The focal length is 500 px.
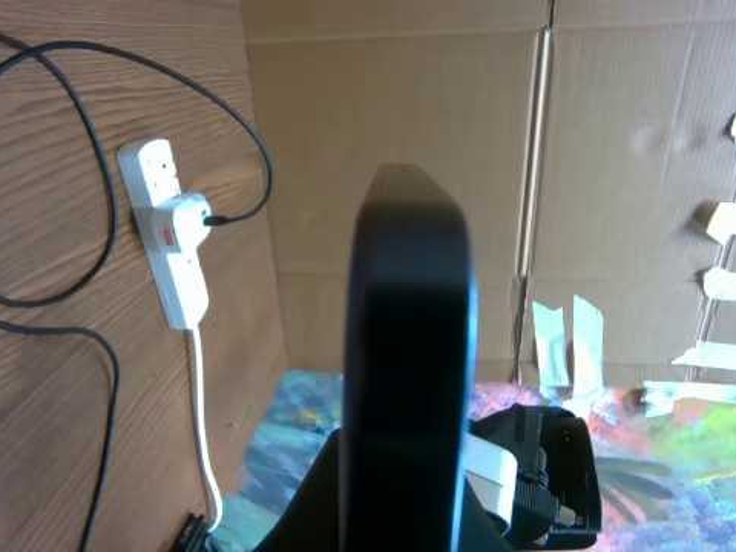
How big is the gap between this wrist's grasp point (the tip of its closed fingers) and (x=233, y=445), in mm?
696

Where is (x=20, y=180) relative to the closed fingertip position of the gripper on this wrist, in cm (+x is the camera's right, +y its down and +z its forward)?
(-24.6, -10.2, 25.5)

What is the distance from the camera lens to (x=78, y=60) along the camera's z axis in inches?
15.92

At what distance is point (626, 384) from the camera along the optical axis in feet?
2.96

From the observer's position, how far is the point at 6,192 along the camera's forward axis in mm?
339

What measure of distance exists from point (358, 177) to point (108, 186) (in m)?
0.43

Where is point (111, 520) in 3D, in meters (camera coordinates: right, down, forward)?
(-0.238, 0.227, 0.457)

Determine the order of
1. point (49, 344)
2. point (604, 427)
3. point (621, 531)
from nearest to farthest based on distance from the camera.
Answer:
point (49, 344) < point (604, 427) < point (621, 531)

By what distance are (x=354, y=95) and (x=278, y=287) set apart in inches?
14.32

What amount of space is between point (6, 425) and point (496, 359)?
0.75 meters

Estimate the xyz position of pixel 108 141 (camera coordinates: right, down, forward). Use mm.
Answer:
(-232, -120, 442)

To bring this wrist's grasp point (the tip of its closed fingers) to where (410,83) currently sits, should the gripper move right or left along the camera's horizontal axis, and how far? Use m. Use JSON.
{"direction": "right", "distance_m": 0.063}

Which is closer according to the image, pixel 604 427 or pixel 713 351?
pixel 713 351

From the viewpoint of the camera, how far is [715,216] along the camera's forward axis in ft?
2.47

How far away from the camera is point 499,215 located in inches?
31.43

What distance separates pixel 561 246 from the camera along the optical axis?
2.647 ft

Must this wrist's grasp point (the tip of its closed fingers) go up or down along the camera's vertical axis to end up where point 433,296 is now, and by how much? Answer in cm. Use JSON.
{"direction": "up", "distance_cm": 3.2}

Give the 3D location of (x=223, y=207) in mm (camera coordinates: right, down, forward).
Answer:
(-197, -93, 678)

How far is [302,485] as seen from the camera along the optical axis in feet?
0.23

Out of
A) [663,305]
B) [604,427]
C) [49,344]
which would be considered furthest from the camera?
[604,427]

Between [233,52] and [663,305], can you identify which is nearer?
[233,52]

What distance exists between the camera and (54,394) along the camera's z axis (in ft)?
1.27

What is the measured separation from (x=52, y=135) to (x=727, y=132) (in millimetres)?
829

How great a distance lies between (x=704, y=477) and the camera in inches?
38.30

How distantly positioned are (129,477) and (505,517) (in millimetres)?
451

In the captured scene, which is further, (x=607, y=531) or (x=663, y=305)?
(x=607, y=531)

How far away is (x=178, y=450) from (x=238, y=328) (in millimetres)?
209
